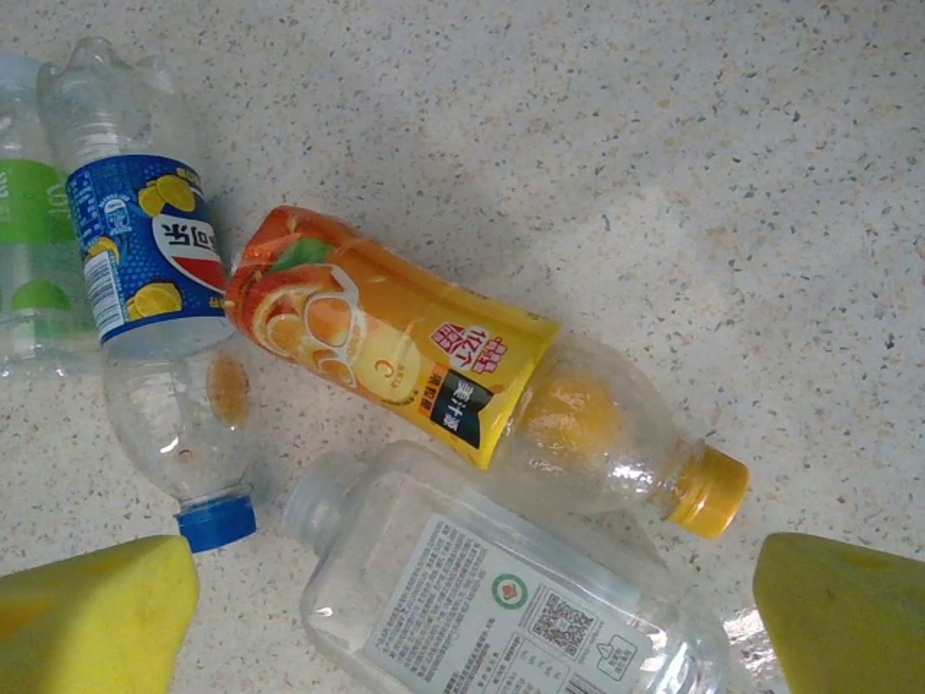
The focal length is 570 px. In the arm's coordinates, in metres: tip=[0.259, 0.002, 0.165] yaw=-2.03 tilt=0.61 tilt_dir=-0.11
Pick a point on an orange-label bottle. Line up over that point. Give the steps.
Orange-label bottle: at (444, 354)
Where the gripper would land: (542, 485)
Gap right in the image ≈ -0.032 m
Gap up in the image ≈ 0.044 m
Image right, in the arm's axes = (cos(yaw), sin(yaw)) = (cos(-2.03), sin(-2.03)) = (-0.443, -0.896)
Image up, in the arm's axes = (-sin(yaw), cos(yaw)) = (0.896, -0.443)
Move = gap right · image right + gap up · image up = -0.032 · (-0.443, -0.896) + 0.044 · (0.896, -0.443) = (0.054, 0.009) m
Target = tip + move = (0.259, 0.002) + (0.054, 0.009) = (0.313, 0.011) m
Length of the move = √(0.054² + 0.009²) = 0.055 m
Lined up to begin with (within 0.02 m)? 0.055 ≥ 0.02, so no
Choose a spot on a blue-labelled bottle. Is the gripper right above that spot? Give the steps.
Blue-labelled bottle: at (120, 133)
Where the gripper would land: (542, 485)
Gap right in the image ≈ -0.182 m
Gap up in the image ≈ 0.150 m
Image right, in the arm's axes = (cos(yaw), sin(yaw)) = (cos(-2.03), sin(-2.03)) = (-0.443, -0.896)
Image up, in the arm's axes = (-sin(yaw), cos(yaw)) = (0.896, -0.443)
Move = gap right · image right + gap up · image up = -0.182 · (-0.443, -0.896) + 0.150 · (0.896, -0.443) = (0.215, 0.097) m
Target = tip + move = (0.259, 0.002) + (0.215, 0.097) = (0.474, 0.099) m
Length of the move = √(0.215² + 0.097²) = 0.236 m
Lined up (within 0.02 m)? 0.236 ≥ 0.02, so no
